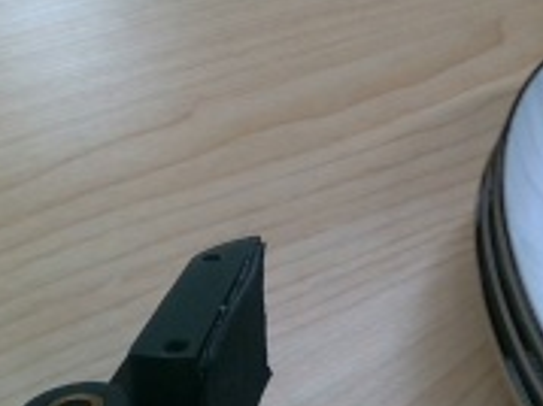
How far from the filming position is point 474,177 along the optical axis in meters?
0.21

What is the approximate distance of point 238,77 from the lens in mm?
231

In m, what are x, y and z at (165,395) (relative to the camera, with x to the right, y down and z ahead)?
(-0.011, 0.021, 0.073)

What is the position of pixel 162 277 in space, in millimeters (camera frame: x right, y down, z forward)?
(-28, 20, 180)

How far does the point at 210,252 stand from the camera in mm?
101

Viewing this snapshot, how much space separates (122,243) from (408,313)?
8.0cm

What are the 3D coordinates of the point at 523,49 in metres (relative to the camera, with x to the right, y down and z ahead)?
(0.099, -0.061, 0.253)

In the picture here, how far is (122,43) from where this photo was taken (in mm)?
237

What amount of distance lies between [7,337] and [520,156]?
134mm

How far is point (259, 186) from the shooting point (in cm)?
20.1

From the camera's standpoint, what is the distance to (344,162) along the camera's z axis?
0.687 feet

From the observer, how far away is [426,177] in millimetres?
208

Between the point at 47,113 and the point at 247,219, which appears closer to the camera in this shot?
the point at 247,219

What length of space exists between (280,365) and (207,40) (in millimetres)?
126

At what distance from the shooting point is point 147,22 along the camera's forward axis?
9.65 inches

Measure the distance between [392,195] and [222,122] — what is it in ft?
0.19

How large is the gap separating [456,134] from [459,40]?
52mm

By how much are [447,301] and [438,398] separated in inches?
1.17

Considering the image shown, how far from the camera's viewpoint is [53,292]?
176 mm

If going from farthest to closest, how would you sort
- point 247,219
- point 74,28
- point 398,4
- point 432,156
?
point 398,4 > point 74,28 > point 432,156 > point 247,219

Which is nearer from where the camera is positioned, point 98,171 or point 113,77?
point 98,171

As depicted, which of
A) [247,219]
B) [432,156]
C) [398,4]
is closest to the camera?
[247,219]

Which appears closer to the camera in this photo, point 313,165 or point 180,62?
point 313,165
